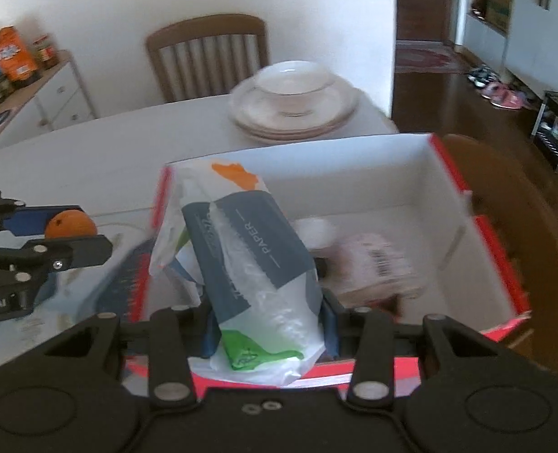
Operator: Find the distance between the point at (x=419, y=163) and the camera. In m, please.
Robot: 0.336 metres
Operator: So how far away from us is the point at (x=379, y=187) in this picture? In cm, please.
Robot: 36.3 centimetres
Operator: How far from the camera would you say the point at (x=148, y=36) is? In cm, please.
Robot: 104.2 centimetres
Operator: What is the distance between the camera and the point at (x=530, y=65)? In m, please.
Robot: 1.535 metres
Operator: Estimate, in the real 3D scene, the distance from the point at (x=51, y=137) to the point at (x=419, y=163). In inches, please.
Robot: 29.9 inches
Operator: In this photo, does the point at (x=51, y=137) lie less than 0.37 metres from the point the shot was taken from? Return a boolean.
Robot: false
